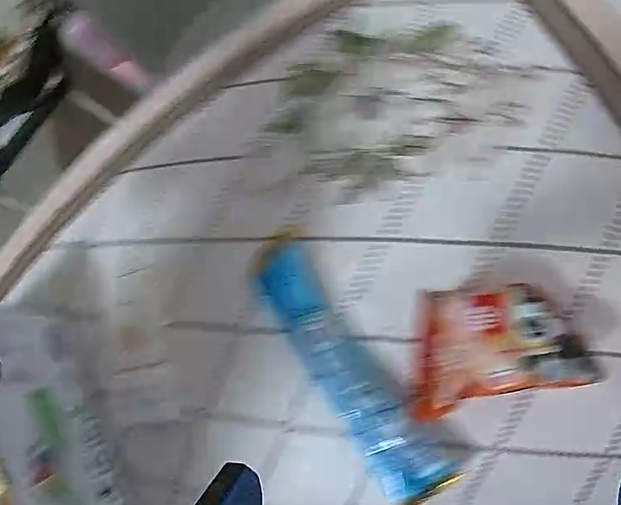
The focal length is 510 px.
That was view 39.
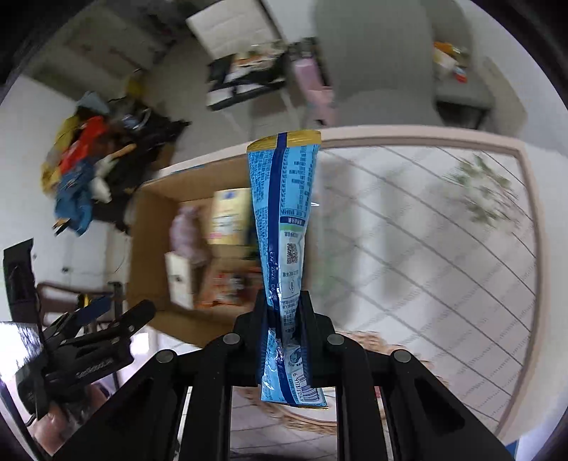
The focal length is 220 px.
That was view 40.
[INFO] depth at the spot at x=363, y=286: 0.30 metres
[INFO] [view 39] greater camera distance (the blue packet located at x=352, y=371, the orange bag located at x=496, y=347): The blue packet
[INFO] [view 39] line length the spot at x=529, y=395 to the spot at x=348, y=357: 0.10 metres
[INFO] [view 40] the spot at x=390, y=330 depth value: 0.27 metres
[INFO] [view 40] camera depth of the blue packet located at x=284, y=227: 0.11 metres
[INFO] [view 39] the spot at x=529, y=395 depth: 0.24 metres
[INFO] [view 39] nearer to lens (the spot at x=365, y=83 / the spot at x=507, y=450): The spot at x=507, y=450
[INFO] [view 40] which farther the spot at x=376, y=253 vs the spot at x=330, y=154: The spot at x=330, y=154
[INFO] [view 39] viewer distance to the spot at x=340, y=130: 0.31 metres
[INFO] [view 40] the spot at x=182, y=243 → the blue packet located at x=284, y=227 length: 0.31 metres
